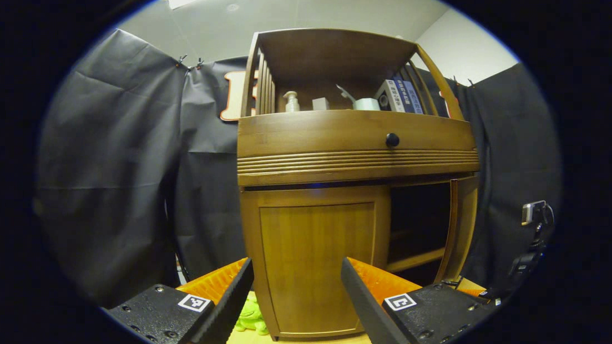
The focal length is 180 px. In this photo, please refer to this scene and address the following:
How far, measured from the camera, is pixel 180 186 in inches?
21.53

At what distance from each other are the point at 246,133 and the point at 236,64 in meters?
0.777

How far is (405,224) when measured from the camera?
0.567m

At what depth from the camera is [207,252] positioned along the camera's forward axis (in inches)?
22.66

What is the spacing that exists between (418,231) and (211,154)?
83.8 cm

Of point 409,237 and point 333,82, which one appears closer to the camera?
point 409,237

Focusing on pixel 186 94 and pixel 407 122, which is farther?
pixel 186 94

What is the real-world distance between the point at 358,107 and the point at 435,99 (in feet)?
2.014

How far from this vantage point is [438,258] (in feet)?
0.948

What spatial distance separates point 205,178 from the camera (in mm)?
608

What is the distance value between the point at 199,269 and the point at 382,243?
710mm

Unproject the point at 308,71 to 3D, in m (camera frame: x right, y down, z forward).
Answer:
(0.017, -0.487, 0.649)

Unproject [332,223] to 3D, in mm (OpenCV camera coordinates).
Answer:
(46, 100, 291)

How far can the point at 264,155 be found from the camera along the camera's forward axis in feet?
0.961

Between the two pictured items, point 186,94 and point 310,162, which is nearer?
point 310,162

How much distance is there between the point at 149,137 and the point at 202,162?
249 mm

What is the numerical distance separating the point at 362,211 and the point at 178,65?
104.3 cm

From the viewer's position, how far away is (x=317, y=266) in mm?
287

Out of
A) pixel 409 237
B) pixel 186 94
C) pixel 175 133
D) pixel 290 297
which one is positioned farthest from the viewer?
pixel 186 94

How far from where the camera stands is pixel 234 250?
2.046ft

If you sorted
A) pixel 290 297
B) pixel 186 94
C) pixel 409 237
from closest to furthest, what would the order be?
pixel 290 297
pixel 409 237
pixel 186 94

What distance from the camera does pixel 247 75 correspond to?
1.159 ft

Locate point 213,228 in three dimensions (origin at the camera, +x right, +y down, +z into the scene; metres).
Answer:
(-0.368, 0.253, 0.605)
